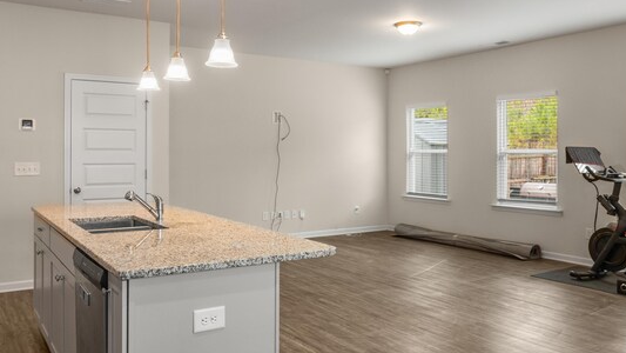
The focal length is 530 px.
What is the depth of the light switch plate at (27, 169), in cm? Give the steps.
Edges: (13, 168), (40, 168)
Real span ≈ 25.2 cm
Span in the image = 40 − 13 = 27 px
Distance = focal length × real span / span in the image = 530 × 25.2 / 27 = 494.7 cm
